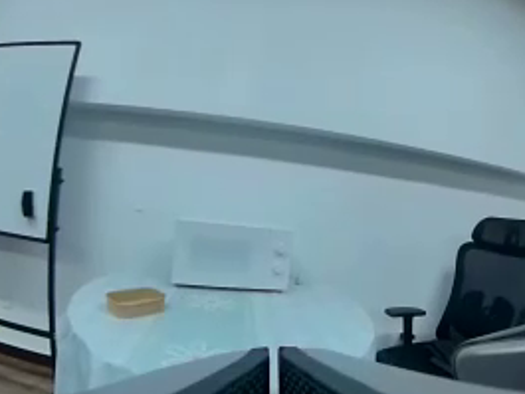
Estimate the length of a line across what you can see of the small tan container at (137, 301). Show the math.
Actual span ≈ 15.8 cm
Opposite edges: (107, 302), (163, 302)
Apparent span = 163 - 107 = 56 px
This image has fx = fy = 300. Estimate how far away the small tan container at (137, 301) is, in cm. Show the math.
Distance = focal length × actual span / apparent span = 300 × 15.8 / 56 = 84.6 cm
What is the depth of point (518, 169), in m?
1.51
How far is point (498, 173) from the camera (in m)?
1.65
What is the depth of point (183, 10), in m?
1.30
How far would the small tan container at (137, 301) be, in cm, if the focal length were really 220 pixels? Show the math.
Distance = focal length × actual span / apparent span = 220 × 15.8 / 56 = 62.1 cm
